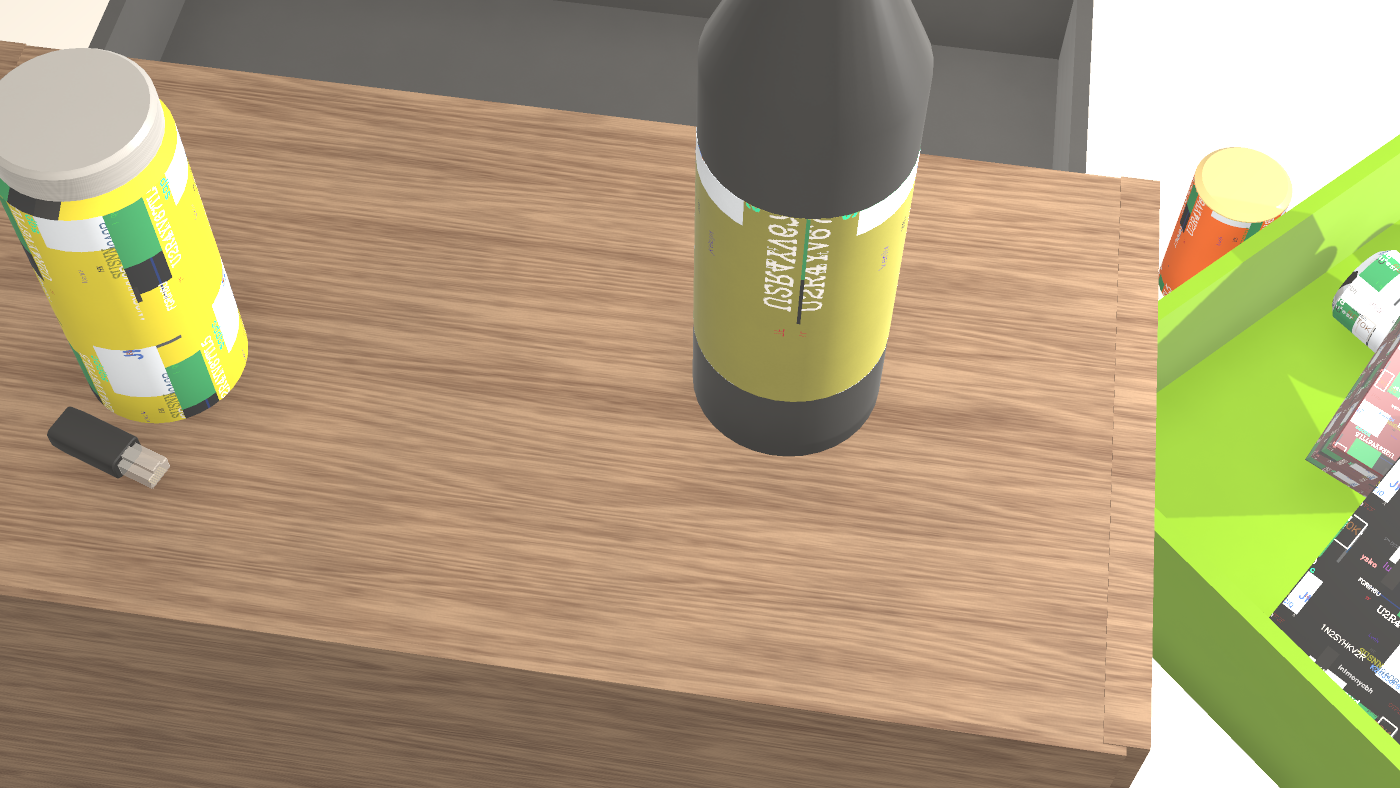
- closer one (the plug seen at 106,447, the can seen at 1223,210): The plug
- measured depth of the jar seen at 118,234: 63.2 cm
- range to the spot at pixel 1371,284: 128.4 cm
- the plug seen at 106,447 to the jar seen at 118,234 dist: 11.6 cm
- sensor-to-spot at pixel 948,419 distance: 74.0 cm
- deeper of the spot at pixel 1365,166 and the spot at pixel 487,560: The spot at pixel 1365,166
- the spot at pixel 1222,414 camera distance: 129.2 cm
